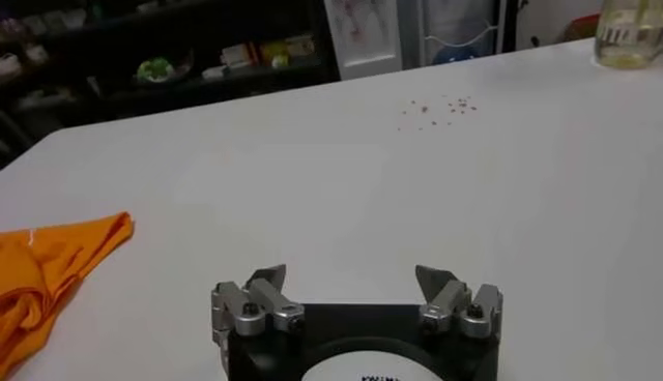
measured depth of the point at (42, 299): 0.375 m
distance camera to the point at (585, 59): 0.513 m
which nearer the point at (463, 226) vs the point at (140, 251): the point at (463, 226)
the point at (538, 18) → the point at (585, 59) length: 1.481 m
